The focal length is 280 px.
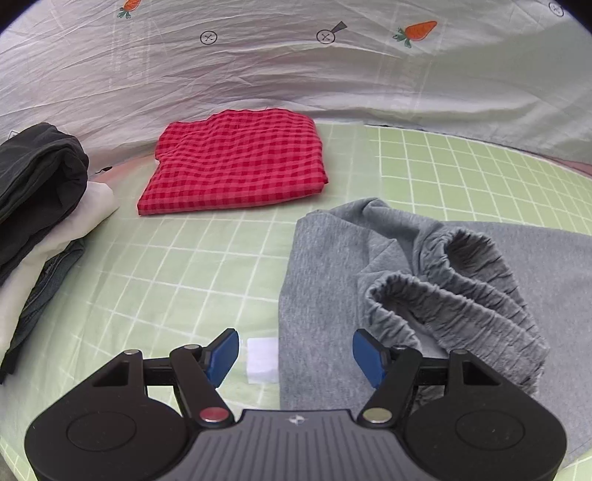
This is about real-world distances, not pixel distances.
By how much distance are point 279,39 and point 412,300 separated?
1.368 feet

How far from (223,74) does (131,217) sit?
0.278 metres

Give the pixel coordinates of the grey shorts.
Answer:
(425, 281)

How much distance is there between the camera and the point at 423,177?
31.2 cm

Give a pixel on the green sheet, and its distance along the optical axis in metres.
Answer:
(166, 277), 0.275 metres

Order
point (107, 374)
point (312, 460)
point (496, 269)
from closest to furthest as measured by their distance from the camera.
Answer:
point (312, 460) < point (107, 374) < point (496, 269)

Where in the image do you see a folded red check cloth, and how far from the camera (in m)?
(233, 162), 0.331 m

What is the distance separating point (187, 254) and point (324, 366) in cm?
19.2

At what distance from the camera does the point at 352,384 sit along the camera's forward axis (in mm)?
182

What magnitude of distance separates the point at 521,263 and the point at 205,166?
400 millimetres

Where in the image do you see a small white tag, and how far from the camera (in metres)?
[262,360], 0.211 metres

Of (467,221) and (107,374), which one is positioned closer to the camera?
(107,374)

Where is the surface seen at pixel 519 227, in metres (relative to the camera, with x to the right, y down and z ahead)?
(0.262, -0.052, 0.245)

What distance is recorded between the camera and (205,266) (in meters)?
0.275

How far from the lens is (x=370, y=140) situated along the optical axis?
371 millimetres

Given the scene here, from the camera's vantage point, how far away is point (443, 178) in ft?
1.012

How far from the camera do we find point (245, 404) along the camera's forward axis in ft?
0.635

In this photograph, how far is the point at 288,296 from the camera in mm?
224

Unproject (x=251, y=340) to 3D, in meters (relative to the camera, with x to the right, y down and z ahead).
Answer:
(-0.037, 0.057, 0.223)

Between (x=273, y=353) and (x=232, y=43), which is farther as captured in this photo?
(x=232, y=43)

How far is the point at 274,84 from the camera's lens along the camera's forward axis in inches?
15.13
